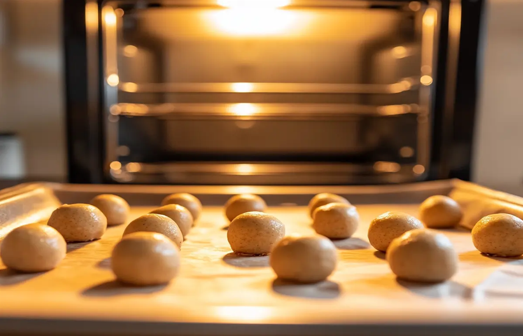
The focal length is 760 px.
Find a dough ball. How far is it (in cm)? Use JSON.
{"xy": [422, 256], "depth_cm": 42.8}
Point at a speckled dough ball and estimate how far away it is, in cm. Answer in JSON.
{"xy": [145, 259], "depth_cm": 42.2}
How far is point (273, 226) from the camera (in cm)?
48.7
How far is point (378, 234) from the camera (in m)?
0.488
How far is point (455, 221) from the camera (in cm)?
55.2
